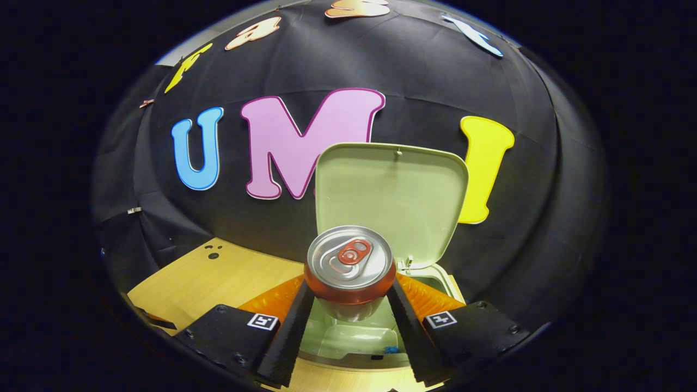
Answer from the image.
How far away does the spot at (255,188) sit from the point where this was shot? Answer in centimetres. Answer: approx. 43 centimetres
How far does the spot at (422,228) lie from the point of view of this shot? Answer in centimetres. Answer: approx. 21 centimetres
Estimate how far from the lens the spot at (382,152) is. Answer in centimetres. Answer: approx. 18 centimetres
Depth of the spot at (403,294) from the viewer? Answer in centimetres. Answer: approx. 10 centimetres
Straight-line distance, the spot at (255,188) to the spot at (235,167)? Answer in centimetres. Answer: approx. 10 centimetres
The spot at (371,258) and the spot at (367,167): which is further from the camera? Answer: the spot at (367,167)
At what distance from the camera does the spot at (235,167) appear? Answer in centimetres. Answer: approx. 42 centimetres
